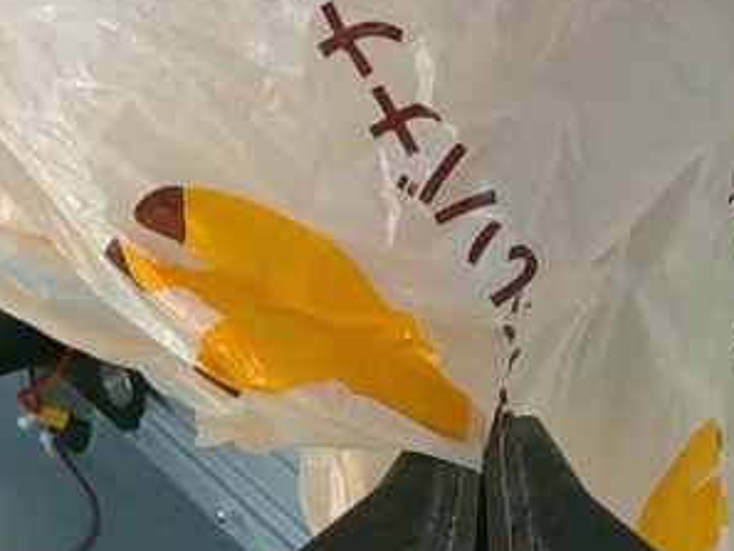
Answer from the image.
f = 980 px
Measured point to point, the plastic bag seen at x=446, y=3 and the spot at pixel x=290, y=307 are 4.6 cm apart.
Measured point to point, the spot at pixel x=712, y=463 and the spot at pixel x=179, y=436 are 43.5 cm apart.
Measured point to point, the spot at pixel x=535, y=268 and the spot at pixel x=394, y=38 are 3.6 cm apart.
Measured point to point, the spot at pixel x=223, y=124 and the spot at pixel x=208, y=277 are 2.0 cm apart.
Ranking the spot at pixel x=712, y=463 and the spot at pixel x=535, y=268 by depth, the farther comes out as the spot at pixel x=712, y=463.
